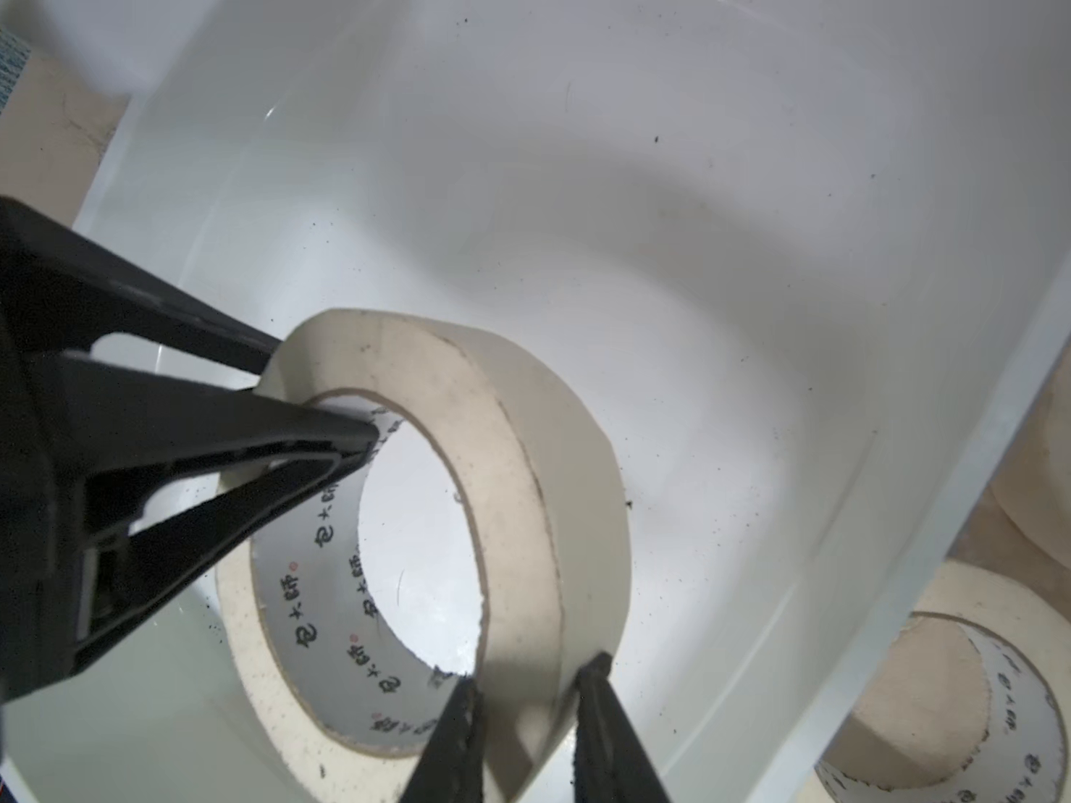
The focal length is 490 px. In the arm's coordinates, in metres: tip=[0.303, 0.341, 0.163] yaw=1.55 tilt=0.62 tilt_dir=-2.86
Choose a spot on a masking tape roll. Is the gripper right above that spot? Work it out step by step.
Masking tape roll: pixel (345, 695)
Going straight down, the gripper lands at: (535, 708)
Gap right in the image ≈ -0.055 m
Gap up in the image ≈ -0.010 m, after correcting for the viewing angle (in raw pixels, the point is above the landing spot)
Image right, in the arm's axes = (cos(yaw), sin(yaw)) = (cos(1.55), sin(1.55)) = (0.021, 1.000)
Image up, in the arm's axes = (-sin(yaw), cos(yaw)) = (-1.000, 0.021)
Move = gap right × image right + gap up × image up = -0.055 × (0.021, 1.000) + (-0.010) × (-1.000, 0.021) = (0.009, -0.055) m
Target = tip + move = (0.303, 0.341) + (0.009, -0.055) = (0.312, 0.286) m
Distance to move = √(0.009² + (-0.055)²) = 0.056 m
Lined up (within 0.02 m)? 0.056 ≥ 0.02, so no
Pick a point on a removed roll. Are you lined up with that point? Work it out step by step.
Removed roll: pixel (1059, 493)
Going straight down, the gripper lands at: (535, 708)
Gap right in the image ≈ 0.165 m
Gap up in the image ≈ 0.041 m
Image right, in the arm's axes = (cos(yaw), sin(yaw)) = (cos(1.55), sin(1.55)) = (0.021, 1.000)
Image up, in the arm's axes = (-sin(yaw), cos(yaw)) = (-1.000, 0.021)
Move = gap right × image right + gap up × image up = 0.165 × (0.021, 1.000) + 0.041 × (-1.000, 0.021) = (-0.038, 0.166) m
Target = tip + move = (0.303, 0.341) + (-0.038, 0.166) = (0.265, 0.507) m
Distance to move = √((-0.038)² + 0.166²) = 0.170 m
Lined up (within 0.02 m)? 0.170 ≥ 0.02, so no
